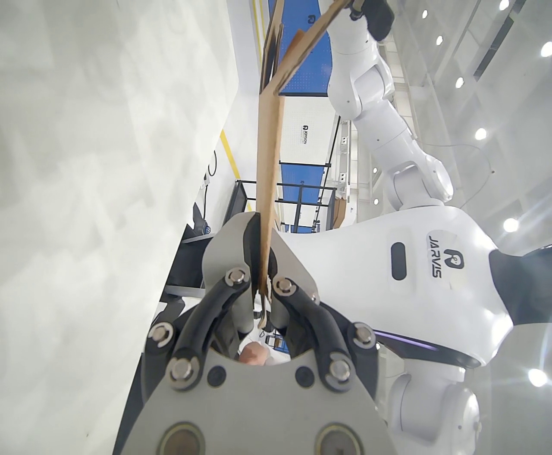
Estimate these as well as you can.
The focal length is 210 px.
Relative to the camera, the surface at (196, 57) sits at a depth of 358 millimetres.
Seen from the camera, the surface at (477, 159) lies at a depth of 3123 millimetres.
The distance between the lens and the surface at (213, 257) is 103 millimetres.
